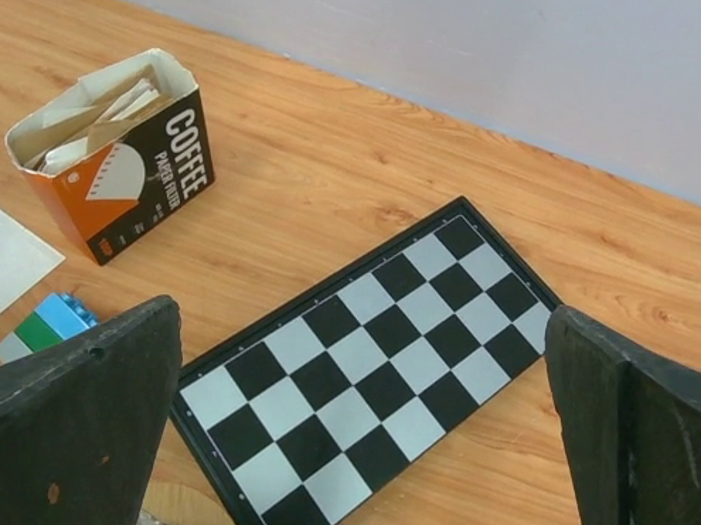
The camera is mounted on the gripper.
**How close are the fingertips to the chessboard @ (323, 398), distance-wise? [centimetres]**
The fingertips are 33.1 centimeters from the chessboard.

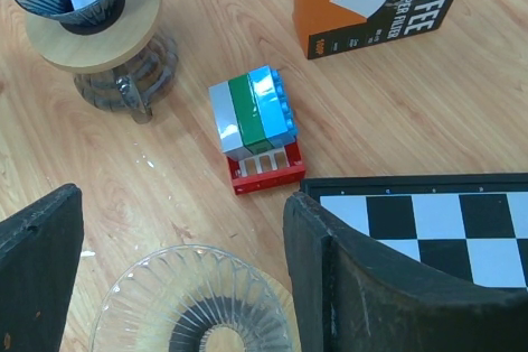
**How close are the fingertips to the black-and-white chessboard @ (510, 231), distance-wise? [centimetres]**
The fingertips are 32.7 centimeters from the black-and-white chessboard.

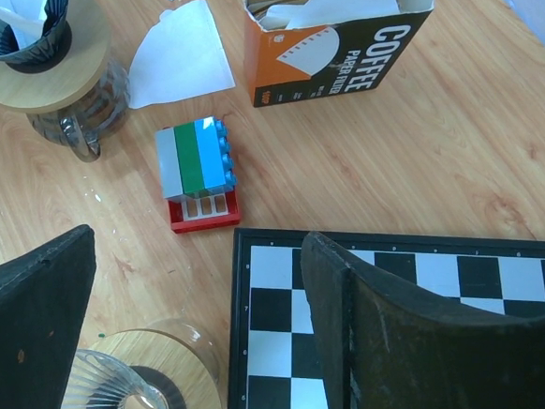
**How close are the fingertips to the checkerboard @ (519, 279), distance-wise? [centimetres]**
The fingertips are 33.5 centimeters from the checkerboard.

